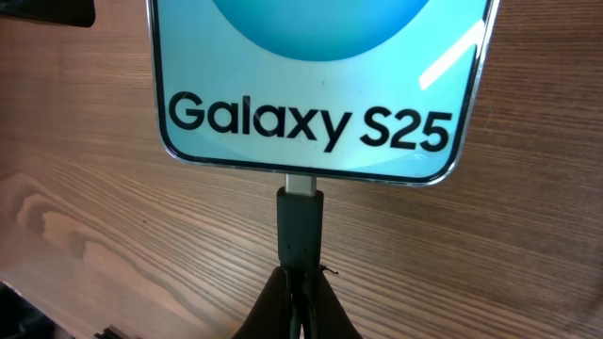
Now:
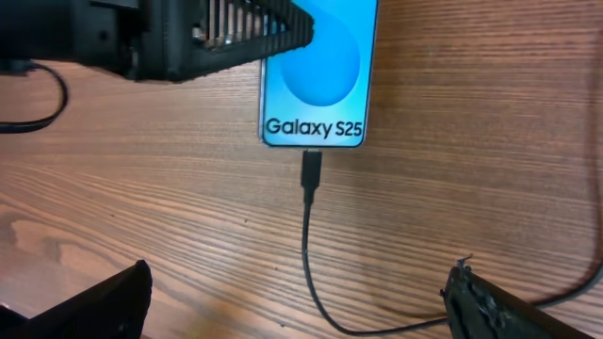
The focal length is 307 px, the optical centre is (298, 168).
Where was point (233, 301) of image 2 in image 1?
hidden
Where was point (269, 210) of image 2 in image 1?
hidden
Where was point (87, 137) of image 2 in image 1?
[133, 144]
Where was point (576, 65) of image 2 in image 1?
out of view
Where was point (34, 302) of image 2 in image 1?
[48, 294]
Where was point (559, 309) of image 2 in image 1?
out of view
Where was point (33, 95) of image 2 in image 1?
[90, 97]
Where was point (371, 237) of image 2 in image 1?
[407, 283]
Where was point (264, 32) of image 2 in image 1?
moved
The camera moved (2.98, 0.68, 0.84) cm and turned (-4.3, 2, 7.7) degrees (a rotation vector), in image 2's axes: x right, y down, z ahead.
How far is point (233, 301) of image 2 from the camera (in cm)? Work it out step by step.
In image 1: hidden, so can't triangulate
Depth by eye: about 31.9 cm
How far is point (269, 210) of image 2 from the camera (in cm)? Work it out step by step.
In image 1: hidden, so can't triangulate
Depth by eye: about 27.8 cm
